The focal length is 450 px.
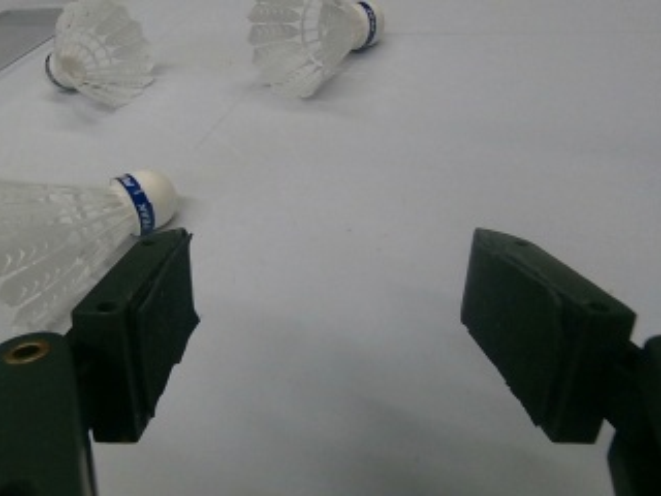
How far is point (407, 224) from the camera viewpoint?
0.570 feet

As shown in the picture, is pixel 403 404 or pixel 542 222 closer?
pixel 403 404

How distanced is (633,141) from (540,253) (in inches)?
5.47

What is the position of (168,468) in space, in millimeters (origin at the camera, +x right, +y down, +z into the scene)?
(-45, 61, 121)

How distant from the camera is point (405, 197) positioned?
7.25 inches

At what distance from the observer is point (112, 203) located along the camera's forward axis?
0.541ft

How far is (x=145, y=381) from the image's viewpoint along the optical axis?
6.9 cm

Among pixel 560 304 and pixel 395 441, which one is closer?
pixel 560 304

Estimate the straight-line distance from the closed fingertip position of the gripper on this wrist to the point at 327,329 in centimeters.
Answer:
3.9

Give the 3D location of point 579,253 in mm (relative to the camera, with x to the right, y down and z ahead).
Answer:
(82, 2, 156)

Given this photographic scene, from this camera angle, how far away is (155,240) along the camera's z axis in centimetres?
9.0

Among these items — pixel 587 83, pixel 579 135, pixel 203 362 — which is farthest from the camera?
pixel 587 83

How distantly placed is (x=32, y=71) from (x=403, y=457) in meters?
0.391

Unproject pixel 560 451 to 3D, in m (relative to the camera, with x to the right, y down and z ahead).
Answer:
(0.057, 0.050, 0.115)

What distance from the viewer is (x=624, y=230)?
161 mm

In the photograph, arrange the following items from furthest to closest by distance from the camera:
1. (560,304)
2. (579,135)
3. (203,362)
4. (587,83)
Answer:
(587,83)
(579,135)
(203,362)
(560,304)

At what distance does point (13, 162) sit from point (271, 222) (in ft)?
0.574

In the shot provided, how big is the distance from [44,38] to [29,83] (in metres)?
0.095

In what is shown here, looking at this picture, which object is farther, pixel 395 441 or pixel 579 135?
pixel 579 135

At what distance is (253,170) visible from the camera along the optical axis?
209 millimetres

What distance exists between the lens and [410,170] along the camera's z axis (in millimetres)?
196

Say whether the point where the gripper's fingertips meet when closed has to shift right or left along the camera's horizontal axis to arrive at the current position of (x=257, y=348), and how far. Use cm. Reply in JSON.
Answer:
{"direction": "left", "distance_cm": 2.3}

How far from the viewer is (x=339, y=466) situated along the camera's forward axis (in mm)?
117

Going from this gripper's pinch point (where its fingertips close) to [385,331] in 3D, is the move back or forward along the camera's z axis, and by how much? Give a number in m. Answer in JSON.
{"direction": "forward", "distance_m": 0.031}

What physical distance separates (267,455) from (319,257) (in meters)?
0.072

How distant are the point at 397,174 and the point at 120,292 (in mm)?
145

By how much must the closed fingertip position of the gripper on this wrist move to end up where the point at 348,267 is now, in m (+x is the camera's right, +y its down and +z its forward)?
(0.007, 0.001, 0.050)
